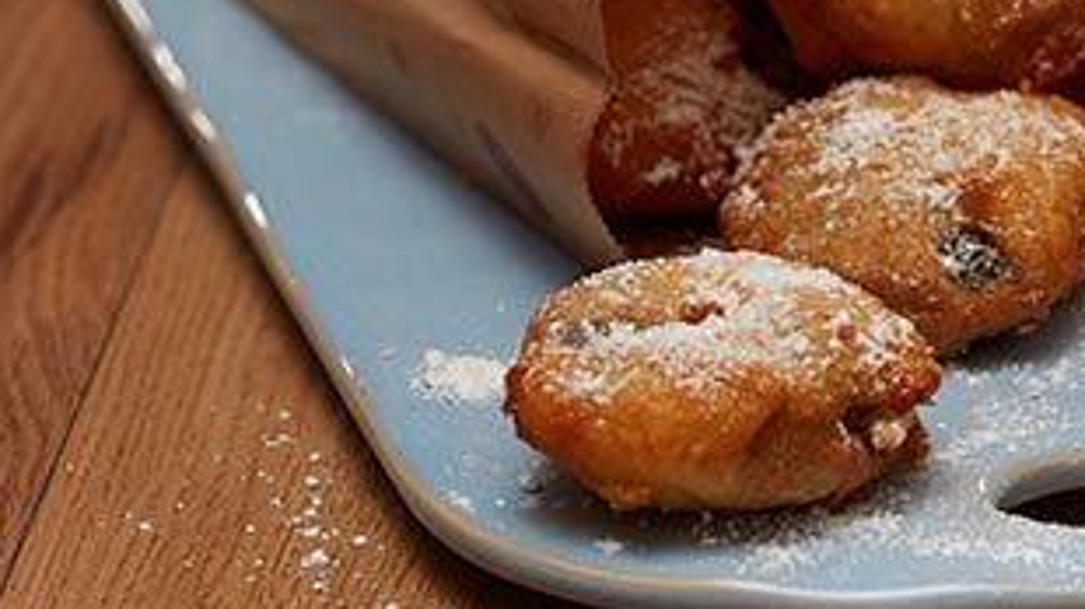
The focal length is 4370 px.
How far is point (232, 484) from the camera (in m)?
0.595
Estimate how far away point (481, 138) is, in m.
0.662
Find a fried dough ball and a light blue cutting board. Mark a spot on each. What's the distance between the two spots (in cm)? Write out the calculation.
Fried dough ball: at (719, 383), depth ~ 56.2 cm
Light blue cutting board: at (985, 418), depth ~ 59.4 cm
Gap in the image plane ~ 3.5 cm
Depth gap = 59.4 - 56.2 = 3.2 cm
Total distance = sqrt(gap in the image plane**2 + depth gap**2) = sqrt(3.5**2 + 3.2**2) = 4.7 cm
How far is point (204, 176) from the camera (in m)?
0.699
